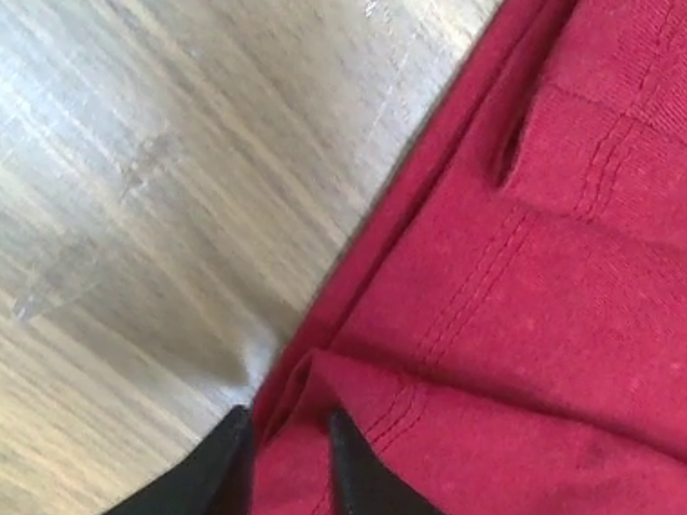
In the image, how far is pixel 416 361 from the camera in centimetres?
15.7

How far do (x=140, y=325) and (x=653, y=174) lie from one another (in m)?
0.108

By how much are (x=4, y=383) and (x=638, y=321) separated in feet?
0.463

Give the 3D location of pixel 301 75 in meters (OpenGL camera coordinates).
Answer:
(-0.008, 0.033, -0.135)

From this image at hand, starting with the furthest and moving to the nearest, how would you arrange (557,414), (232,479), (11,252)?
(557,414) → (11,252) → (232,479)

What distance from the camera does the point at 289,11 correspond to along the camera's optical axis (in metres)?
0.131

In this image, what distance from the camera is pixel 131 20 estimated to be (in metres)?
0.128

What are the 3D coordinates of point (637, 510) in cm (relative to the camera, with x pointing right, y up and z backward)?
(7.5, -6.4, -17.7)

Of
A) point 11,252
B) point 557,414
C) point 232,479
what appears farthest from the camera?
point 557,414

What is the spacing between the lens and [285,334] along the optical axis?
154 mm

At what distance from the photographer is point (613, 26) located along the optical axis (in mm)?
129

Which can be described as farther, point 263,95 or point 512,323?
point 512,323

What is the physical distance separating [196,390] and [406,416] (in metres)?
0.047

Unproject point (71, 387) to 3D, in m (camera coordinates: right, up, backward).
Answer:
(-0.060, -0.028, -0.152)

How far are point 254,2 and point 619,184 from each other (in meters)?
0.077

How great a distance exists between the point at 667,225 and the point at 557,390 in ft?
0.143

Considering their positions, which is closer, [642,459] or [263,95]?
[263,95]

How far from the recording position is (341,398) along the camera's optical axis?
151mm

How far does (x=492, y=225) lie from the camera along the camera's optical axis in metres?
0.149

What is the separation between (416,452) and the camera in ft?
0.524

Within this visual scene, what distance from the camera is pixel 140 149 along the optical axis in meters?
0.136

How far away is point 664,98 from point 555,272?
39 millimetres
